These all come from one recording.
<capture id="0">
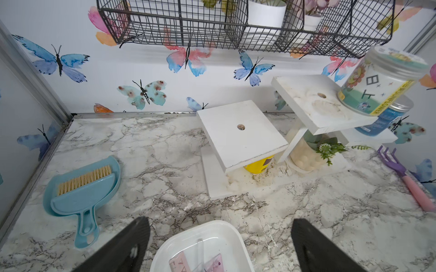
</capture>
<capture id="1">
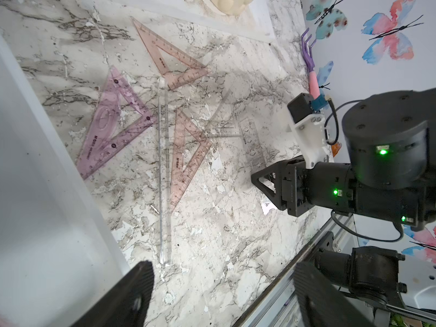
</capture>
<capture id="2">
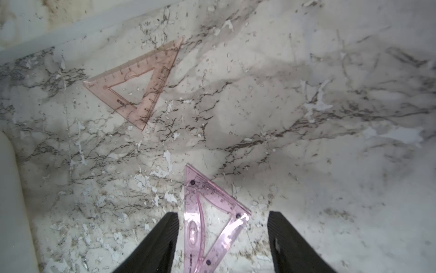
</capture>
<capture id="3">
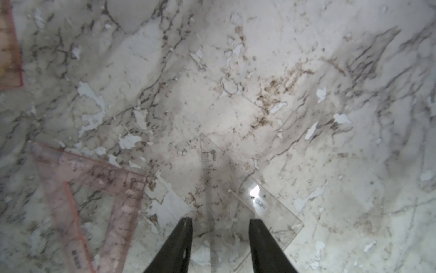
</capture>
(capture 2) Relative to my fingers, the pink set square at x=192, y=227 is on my left.
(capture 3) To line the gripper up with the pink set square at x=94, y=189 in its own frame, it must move 1.9cm up.
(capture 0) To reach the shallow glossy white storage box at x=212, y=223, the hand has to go left.
